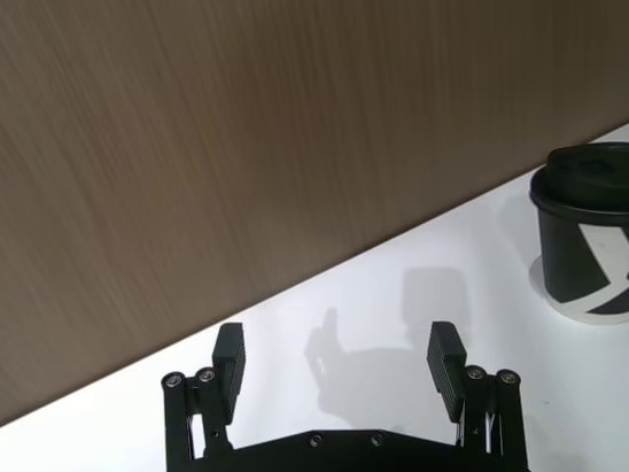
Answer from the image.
Length of the straight line joining point (176, 128) and point (408, 361) in centimeters? Reply in plain English.
The distance separating point (176, 128) and point (408, 361) is roughly 22.9 cm.
Compute the depth of point (176, 128) in camera coordinates. Measure in centimeters. Reply in plain English.
The estimated depth of point (176, 128) from the camera is 33.0 cm.
As seen in the photo, which lies farther from the camera: point (83, 464) or point (0, 306)? Reply in plain English.
For point (83, 464) versus point (0, 306), the deeper object is point (0, 306).
Compared with point (408, 361), is point (101, 277) farther from the camera?
Yes.
closer one? point (550, 461) / point (67, 471)
Reply in plain English.
From the camera's viewpoint, the closer of point (550, 461) and point (67, 471) is point (550, 461).
